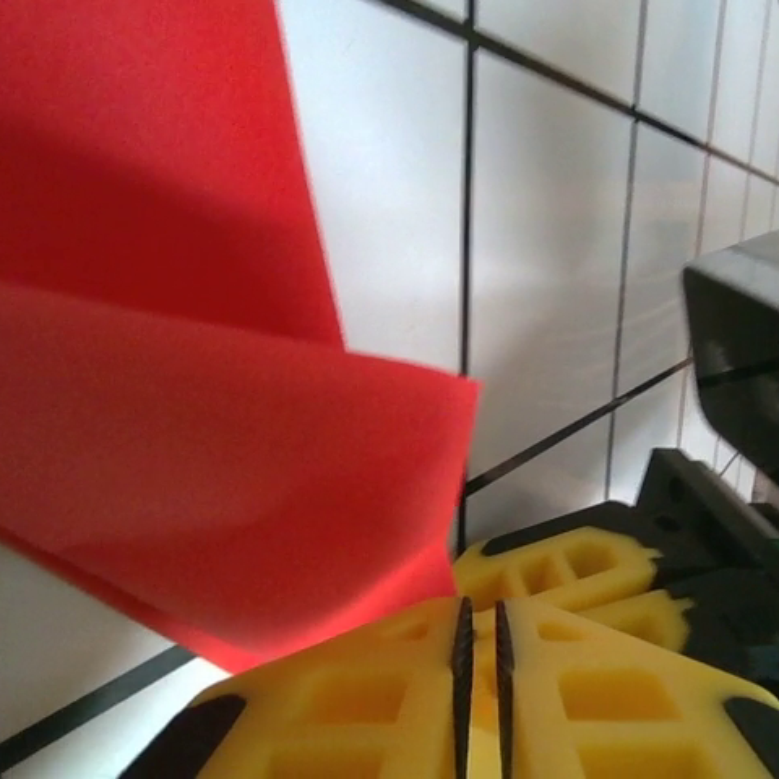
Q1. how far should the hand go to the side and up or down to be in front of the red sheet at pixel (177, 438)
A1. left 3.9 cm and up 3.1 cm

